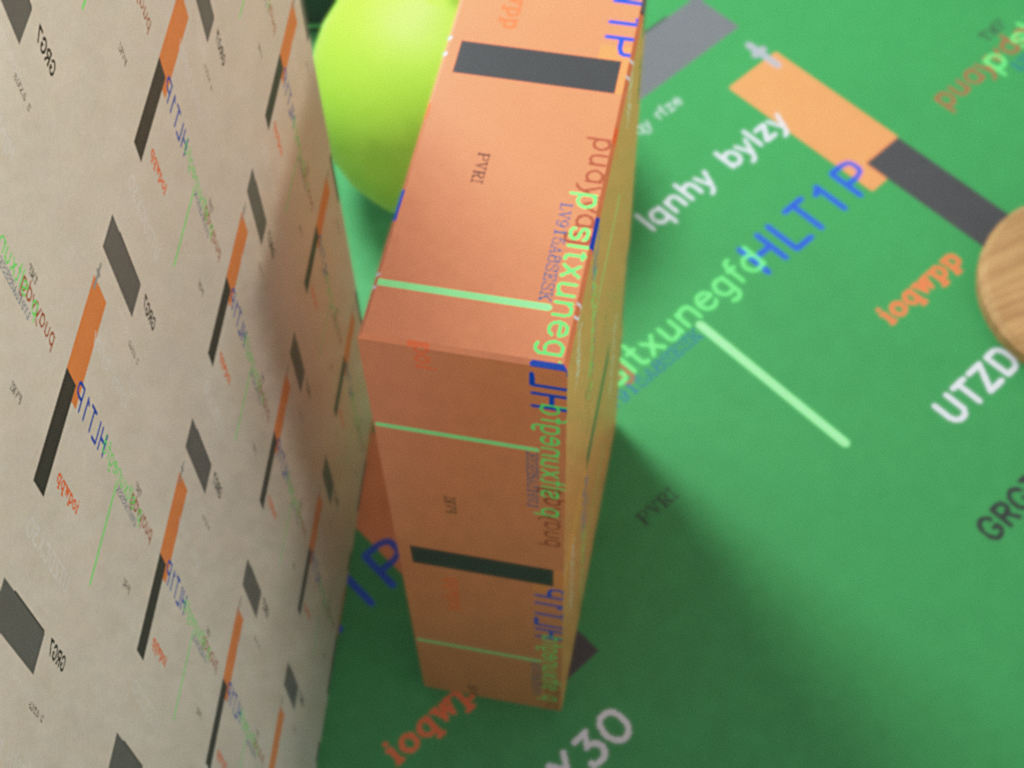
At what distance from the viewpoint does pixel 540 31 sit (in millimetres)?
291

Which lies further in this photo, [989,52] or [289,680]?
[989,52]

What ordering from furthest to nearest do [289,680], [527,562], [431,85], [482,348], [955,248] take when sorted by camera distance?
[955,248], [431,85], [289,680], [527,562], [482,348]

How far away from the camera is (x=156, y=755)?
24.1 centimetres

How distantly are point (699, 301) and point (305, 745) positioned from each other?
18.1cm

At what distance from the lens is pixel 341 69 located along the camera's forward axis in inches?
16.76

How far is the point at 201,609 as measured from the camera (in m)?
0.26

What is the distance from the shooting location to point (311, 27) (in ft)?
1.70

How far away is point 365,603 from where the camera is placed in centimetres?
40.7

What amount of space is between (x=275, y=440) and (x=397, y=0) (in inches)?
6.49

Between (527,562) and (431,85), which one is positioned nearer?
(527,562)

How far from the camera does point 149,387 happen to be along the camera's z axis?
0.22 metres

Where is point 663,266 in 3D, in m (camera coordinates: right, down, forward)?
(0.047, -0.036, 0.465)

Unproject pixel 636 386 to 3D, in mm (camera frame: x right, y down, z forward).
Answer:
(37, 1, 442)

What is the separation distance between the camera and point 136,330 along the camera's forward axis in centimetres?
21.6

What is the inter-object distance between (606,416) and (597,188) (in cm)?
12.2

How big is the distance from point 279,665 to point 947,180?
10.79 inches
